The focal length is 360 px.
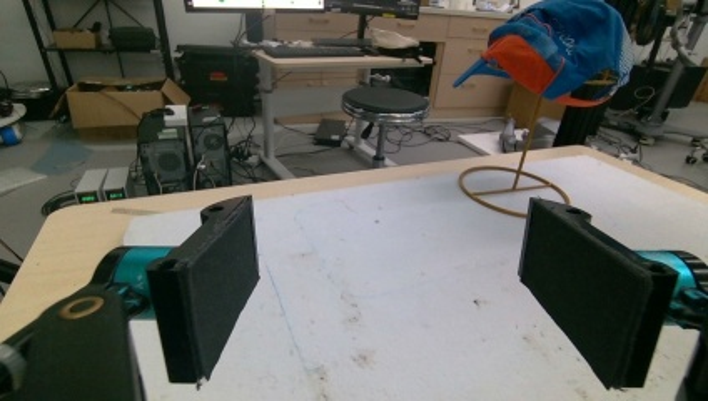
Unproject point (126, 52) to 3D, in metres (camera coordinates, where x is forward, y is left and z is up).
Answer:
(2.504, 1.589, 1.030)

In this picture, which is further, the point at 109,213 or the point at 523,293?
the point at 109,213

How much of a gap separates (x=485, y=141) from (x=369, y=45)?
1255mm

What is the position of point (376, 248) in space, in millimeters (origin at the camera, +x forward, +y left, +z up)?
(401, -24, -52)

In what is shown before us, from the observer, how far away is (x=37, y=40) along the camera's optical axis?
2262 mm

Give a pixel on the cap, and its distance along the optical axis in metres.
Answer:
(560, 45), 0.403 metres

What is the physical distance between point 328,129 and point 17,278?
2.264m

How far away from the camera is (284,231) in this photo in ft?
1.368

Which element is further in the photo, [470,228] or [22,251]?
[22,251]

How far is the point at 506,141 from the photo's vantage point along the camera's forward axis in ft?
8.256

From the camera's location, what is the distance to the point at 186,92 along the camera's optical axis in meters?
2.635

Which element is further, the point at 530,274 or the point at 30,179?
the point at 30,179

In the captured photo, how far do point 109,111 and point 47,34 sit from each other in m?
0.903

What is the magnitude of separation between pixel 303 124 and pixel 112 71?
146.4 cm

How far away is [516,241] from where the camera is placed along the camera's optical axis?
0.431 m

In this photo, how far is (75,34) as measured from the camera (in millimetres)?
2367

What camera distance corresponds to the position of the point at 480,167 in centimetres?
61.3

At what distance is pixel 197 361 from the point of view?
70mm
